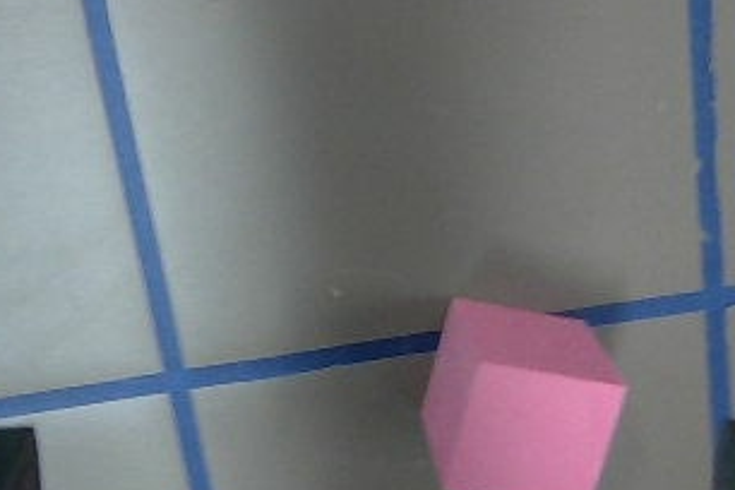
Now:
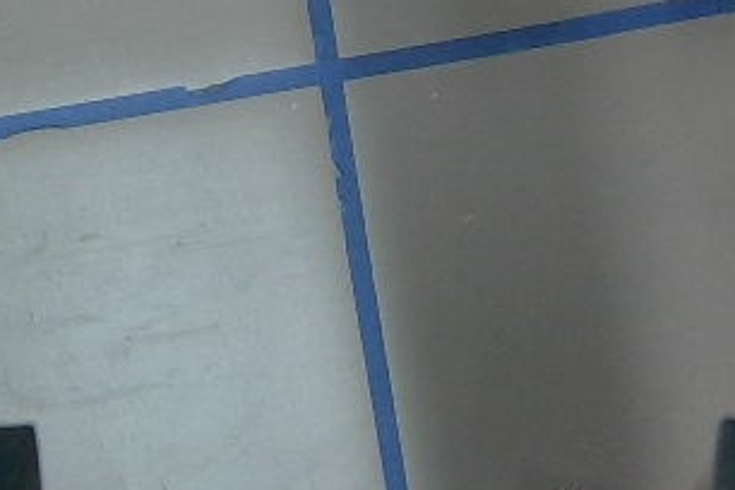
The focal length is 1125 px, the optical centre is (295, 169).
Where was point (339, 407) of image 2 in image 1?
[88, 202]
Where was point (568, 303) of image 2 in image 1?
[332, 92]
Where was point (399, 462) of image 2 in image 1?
[155, 260]
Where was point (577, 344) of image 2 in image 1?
[342, 136]
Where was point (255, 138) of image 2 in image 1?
out of view
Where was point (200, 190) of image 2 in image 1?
out of view
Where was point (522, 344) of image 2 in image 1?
[283, 136]
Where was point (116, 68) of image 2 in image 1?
out of view
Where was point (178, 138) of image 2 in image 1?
out of view
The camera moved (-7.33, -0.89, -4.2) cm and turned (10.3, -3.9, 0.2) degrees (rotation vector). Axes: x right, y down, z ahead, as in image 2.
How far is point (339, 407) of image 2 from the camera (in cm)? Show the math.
In image 1: (88, 202)
Lens distortion: small
Corrected for the turn = (88, 202) rotated by (-10.3, 3.9, -0.2) degrees = (163, 407)
Shift in x = 163 - 339 = -176 px
Pixels from centre = 163 - 295 = -132 px
Depth = (focal length × move right - pixels from centre × move ahead) / shift = (1125 × (-7.33) - (-132) × (-4.2)) / (-176) = (-8246.25 - 554.4) / (-176) = -8800.65 / (-176) = 50.0 cm
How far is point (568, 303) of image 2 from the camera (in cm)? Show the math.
In image 1: (332, 92)
Lens distortion: small
Corrected for the turn = (332, 92) rotated by (-10.3, 3.9, -0.2) degrees = (410, 295)
Shift in x = 410 - 568 = -158 px
Pixels from centre = 410 - 295 = 115 px
Depth = (focal length × move right - pixels from centre × move ahead) / shift = (1125 × (-7.33) - 115 × (-4.2)) / (-158) = (-8246.25 - (-483)) / (-158) = -7763.25 / (-158) = 49.1 cm
